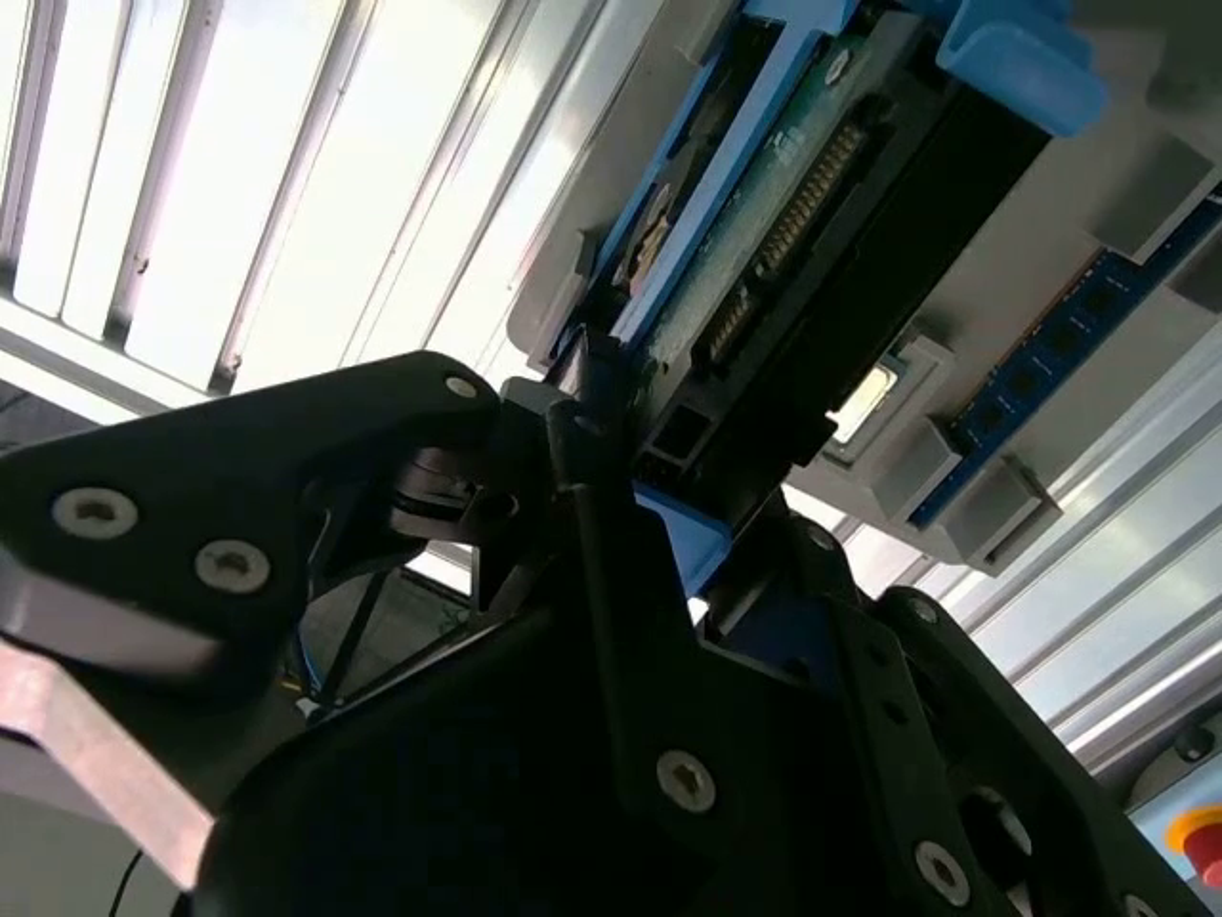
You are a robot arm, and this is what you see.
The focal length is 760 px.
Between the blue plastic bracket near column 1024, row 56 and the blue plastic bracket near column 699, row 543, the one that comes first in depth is the blue plastic bracket near column 1024, row 56.
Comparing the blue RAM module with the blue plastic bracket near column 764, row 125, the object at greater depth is the blue RAM module.
